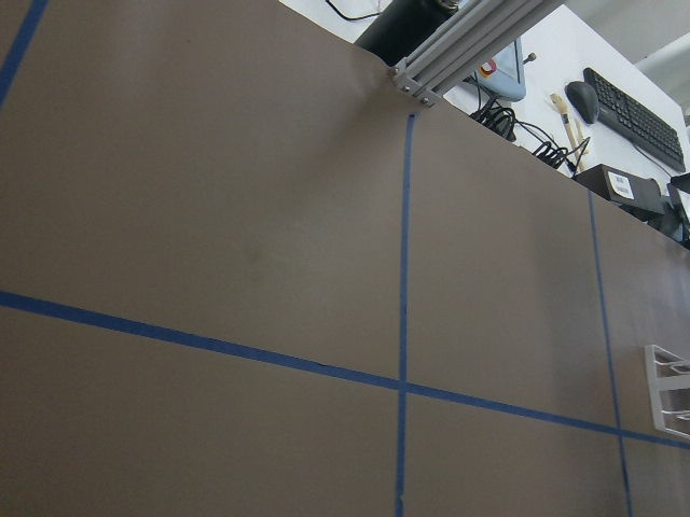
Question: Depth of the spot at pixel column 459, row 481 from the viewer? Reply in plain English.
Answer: Its depth is about 518 millimetres.

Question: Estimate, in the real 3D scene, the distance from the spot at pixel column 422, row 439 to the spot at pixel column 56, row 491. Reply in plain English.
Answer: The distance is about 323 millimetres.

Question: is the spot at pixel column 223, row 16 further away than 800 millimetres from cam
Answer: Nope

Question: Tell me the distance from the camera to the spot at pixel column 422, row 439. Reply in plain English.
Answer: I'd say 506 millimetres.

